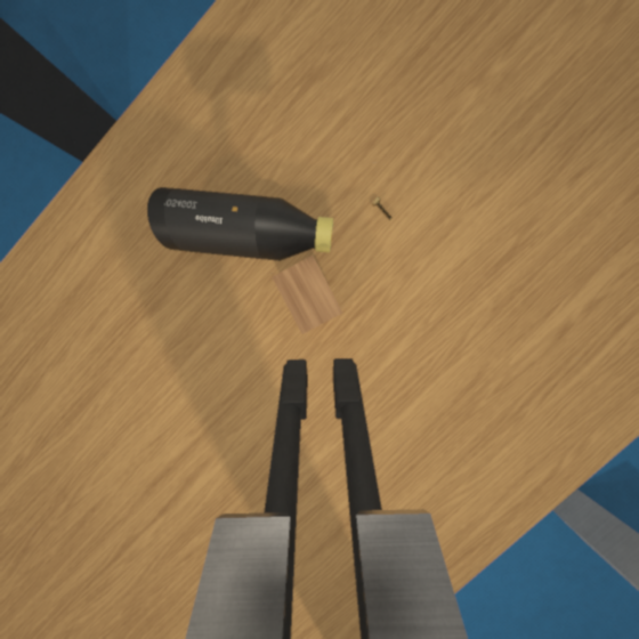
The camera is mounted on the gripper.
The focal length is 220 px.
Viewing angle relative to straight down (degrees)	4 degrees
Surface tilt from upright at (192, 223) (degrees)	71 degrees
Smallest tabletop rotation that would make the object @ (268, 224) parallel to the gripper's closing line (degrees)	8 degrees
